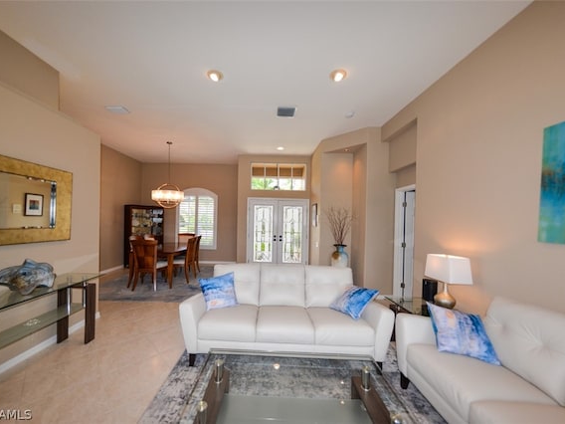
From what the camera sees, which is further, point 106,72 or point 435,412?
point 106,72

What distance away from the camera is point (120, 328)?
123 inches

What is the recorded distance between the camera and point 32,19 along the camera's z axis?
2.14 meters

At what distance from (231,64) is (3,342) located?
3255mm

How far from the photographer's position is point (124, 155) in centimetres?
686

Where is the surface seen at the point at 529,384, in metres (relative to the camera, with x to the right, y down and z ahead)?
(1.49, 1.04, 1.51)

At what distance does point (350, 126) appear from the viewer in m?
4.55

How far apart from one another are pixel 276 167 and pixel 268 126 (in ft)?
7.59

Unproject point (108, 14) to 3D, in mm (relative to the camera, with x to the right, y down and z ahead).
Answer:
(-1454, -1653, 2049)

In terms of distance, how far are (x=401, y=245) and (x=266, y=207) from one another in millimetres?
3576

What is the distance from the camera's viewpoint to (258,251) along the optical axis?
22.2ft

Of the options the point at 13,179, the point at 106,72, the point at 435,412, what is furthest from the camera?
the point at 106,72

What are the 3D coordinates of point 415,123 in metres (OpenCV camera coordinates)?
(1.94, -1.28, 3.62)

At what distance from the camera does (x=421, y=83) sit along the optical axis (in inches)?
120

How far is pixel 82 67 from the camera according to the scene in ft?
9.17

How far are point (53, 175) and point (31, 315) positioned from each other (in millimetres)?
1470

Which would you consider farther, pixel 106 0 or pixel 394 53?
pixel 394 53

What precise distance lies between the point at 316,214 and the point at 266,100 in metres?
2.91

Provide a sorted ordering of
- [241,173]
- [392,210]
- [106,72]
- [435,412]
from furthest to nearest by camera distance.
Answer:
[241,173], [392,210], [106,72], [435,412]

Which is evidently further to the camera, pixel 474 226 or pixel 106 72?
pixel 106 72

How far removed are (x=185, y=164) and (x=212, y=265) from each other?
3265 mm

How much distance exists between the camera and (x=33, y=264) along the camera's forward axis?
230cm

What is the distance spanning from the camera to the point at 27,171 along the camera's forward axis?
2.43 m
